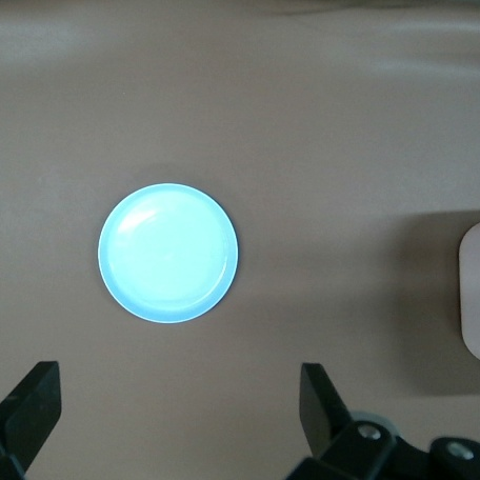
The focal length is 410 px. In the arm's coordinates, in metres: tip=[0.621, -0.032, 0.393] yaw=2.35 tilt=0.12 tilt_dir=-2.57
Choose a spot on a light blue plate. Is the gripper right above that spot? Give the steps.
Light blue plate: at (167, 254)
Where the gripper would land: (191, 286)
Offset right in the image ≈ -0.031 m
Offset up in the image ≈ 0.045 m
Image right, in the arm's axes = (cos(yaw), sin(yaw)) = (cos(2.35), sin(2.35)) = (-0.703, 0.711)
Image up, in the arm's axes = (-sin(yaw), cos(yaw)) = (-0.711, -0.703)
Move = offset right · image right + offset up · image up = -0.031 · (-0.703, 0.711) + 0.045 · (-0.711, -0.703) = (-0.010, -0.054) m
Target = tip + move = (0.621, -0.032) + (-0.010, -0.054) = (0.611, -0.086) m
Length of the move = √((-0.010)² + (-0.054)²) = 0.055 m
Lined up (within 0.02 m)? 0.055 ≥ 0.02, so no
